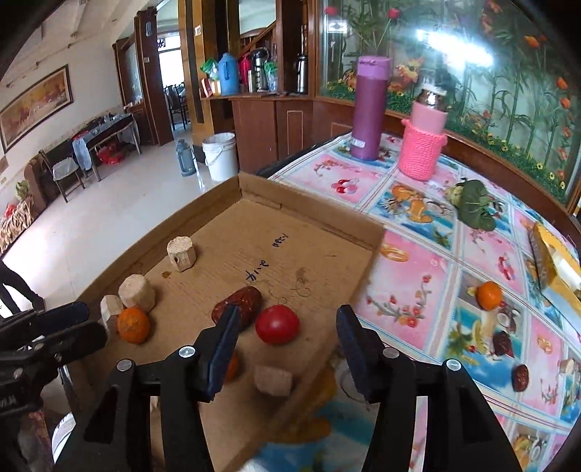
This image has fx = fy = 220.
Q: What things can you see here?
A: I can see a brown box, a round red item, small orange items, wrinkled dark red items, pale chunks, a green broccoli-like item, a purple flask, a pink covered jar and black gripper fingers.
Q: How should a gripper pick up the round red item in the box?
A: Close the fingers gently around its sides and lift slowly so that it doesn't get squashed.
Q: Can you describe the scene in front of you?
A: A brown box holding a few food-like items sits on a table with a colourful floral cover, with black gripper fingers reaching in from the bottom of the view. More small items and some drink containers are spread over the table. Behind it is a bright room with a pale floor, wooden trim and a large panel decorated with plants and flowers.
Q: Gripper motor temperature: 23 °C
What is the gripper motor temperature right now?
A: The gripper motor temperature is 23 °C.
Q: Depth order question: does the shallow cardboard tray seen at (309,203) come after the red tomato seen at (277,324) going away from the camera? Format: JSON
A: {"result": true}
